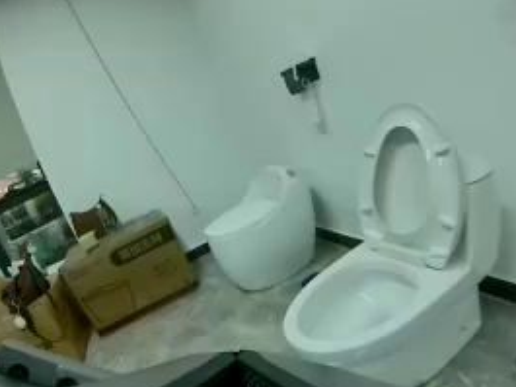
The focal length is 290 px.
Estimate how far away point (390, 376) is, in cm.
76.5
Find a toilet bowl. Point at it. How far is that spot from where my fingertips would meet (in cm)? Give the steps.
Where the fingertips would meet: at (221, 350), depth ≈ 10.7 cm
Toilet bowl: at (263, 238), depth ≈ 156.7 cm
Ahead = object depth − fingertip depth = 156.7 − 10.7 = 146.0 cm
Right of the fingertips ≈ 13.8 cm
Down from the fingertips ≈ 8.1 cm
Total distance = √(ahead² + right² + down²) = √(146.0² + 13.8² + 8.1²) = 146.9 cm
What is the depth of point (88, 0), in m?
1.89
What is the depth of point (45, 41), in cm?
181.3
